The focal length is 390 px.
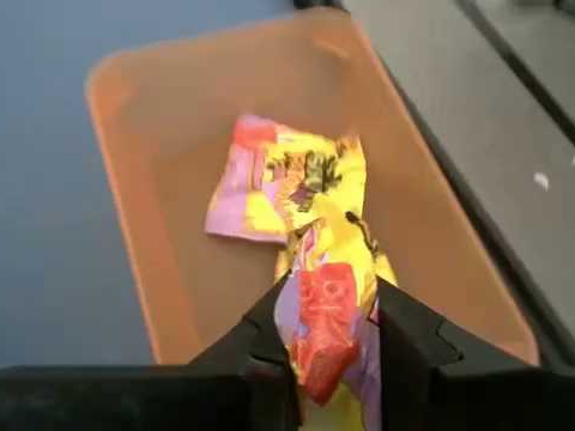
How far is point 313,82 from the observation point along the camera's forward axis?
21.0cm

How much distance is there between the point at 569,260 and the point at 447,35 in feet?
2.925

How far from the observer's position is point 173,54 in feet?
0.562

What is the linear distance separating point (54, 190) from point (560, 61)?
1763mm

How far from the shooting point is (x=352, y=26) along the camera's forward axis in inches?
7.34

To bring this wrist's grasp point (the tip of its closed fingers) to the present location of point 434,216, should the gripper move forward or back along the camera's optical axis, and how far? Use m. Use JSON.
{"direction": "forward", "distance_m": 0.062}

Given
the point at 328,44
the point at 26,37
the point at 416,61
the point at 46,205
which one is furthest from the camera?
the point at 416,61

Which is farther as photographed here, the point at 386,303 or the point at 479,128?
the point at 479,128

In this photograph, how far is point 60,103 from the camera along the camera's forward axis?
0.237 metres

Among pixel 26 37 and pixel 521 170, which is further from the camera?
pixel 521 170

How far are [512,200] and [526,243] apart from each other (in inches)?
5.63

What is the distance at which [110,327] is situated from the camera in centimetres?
19.3

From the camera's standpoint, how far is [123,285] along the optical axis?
0.659 feet

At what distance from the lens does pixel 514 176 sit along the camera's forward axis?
4.076ft

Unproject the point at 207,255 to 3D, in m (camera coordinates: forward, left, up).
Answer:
(0.192, 0.039, -0.020)

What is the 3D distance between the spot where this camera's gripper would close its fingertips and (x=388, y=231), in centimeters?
9.7

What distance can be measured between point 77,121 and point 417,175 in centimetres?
19.7

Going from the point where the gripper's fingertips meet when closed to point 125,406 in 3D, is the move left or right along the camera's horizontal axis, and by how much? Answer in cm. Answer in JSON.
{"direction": "left", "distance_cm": 2.8}

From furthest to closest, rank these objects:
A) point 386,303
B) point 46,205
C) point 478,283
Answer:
point 46,205 → point 478,283 → point 386,303

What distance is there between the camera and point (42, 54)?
0.814ft

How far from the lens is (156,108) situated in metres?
0.186

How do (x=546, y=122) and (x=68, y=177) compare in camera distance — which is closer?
(x=68, y=177)

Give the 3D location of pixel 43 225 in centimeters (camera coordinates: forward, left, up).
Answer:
(20.9, 13.0, -0.5)

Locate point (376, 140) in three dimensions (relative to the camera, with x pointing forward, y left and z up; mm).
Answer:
(195, -45, 38)

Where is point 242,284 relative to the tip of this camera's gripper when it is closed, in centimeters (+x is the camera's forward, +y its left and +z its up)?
(7.6, 3.4, -1.4)

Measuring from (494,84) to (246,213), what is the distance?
4.810ft

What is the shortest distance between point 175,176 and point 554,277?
1282 mm
